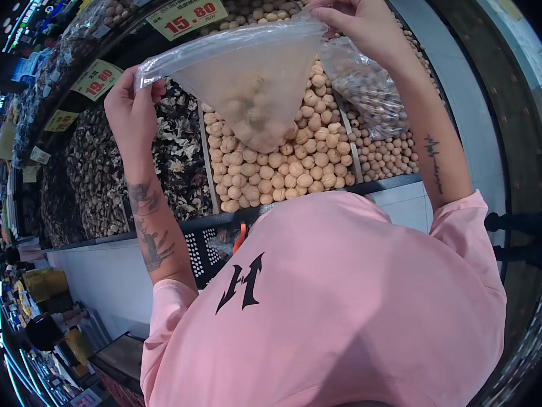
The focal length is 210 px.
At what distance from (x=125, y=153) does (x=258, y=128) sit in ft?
1.15

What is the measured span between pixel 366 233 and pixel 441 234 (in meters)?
0.12

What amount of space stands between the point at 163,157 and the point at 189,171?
0.322ft

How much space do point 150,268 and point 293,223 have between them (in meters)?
0.26

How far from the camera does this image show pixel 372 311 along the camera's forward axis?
0.15m

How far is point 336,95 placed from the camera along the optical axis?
47.8 cm

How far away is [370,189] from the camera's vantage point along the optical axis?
513 millimetres

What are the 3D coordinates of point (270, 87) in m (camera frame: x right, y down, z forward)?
(0.000, -0.266, 0.424)

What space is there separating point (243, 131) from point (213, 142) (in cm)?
14.6

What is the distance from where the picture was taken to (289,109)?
402mm

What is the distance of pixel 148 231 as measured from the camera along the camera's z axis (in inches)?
10.67

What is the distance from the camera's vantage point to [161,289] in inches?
11.08

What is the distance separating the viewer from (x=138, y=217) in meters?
0.25

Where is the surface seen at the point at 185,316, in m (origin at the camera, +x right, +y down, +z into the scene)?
(-0.106, 0.143, 0.217)

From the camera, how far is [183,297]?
0.26 metres

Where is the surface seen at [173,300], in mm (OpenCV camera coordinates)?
(-139, 139, 250)

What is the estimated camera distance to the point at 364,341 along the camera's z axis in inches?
5.08

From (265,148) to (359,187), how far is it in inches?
10.47
